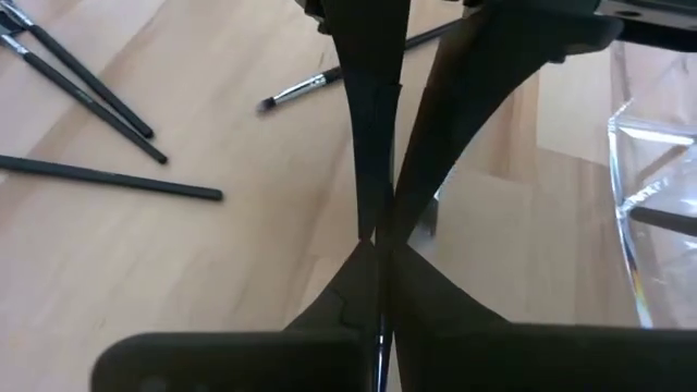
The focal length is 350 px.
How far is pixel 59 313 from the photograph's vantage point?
0.432ft

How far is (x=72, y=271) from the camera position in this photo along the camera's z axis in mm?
139

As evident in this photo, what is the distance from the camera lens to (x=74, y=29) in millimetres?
201

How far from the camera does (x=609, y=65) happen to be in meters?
0.22

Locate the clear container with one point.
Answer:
(653, 207)

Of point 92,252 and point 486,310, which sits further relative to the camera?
point 92,252

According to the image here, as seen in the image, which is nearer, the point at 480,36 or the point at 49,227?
the point at 480,36

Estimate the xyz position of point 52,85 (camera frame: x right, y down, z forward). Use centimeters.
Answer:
(-15.3, -5.8, 18.2)

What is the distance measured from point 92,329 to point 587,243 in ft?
0.69

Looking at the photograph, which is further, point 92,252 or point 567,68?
point 567,68

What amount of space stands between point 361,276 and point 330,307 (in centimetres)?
1.6

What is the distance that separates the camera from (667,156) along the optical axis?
18.6 cm

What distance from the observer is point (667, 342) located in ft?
0.11

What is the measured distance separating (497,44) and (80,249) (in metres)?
0.17

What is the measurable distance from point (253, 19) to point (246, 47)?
0.084 feet

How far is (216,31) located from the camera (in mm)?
209

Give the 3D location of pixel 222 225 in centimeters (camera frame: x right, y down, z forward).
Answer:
(-5.3, 1.2, 15.3)

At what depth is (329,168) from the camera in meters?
0.17
